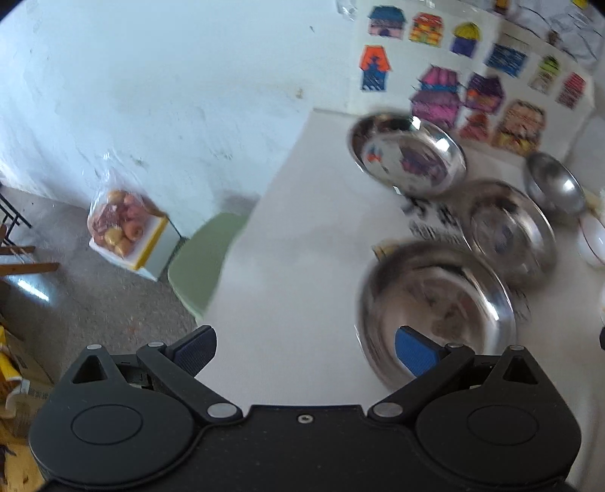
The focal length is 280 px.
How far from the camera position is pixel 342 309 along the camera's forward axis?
0.868ft

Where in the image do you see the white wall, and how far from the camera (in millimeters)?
[151,95], 502 millimeters

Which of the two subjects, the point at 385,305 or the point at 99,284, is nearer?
the point at 385,305

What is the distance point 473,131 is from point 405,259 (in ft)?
0.938

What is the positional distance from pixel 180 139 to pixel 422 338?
706 mm

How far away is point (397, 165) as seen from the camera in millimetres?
354

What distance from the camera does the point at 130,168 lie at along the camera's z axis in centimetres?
79.0

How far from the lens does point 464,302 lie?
0.828 ft

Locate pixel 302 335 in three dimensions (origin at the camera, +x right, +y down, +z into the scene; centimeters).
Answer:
(-0.3, 6.9, 25.4)

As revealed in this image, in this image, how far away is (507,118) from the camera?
31.3cm

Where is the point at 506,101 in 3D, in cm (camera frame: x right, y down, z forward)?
(30.2, -23.9, 29.2)

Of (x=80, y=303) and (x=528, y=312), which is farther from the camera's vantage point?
(x=80, y=303)

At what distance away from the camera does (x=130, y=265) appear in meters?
0.883

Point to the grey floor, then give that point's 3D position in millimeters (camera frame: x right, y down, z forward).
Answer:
[76, 303], at (-1046, 193, 965)

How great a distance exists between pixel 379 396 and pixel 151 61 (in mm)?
690

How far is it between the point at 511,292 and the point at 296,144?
346 mm

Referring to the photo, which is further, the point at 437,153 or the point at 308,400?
the point at 437,153

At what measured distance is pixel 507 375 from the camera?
2.79 inches

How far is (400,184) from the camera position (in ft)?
1.108
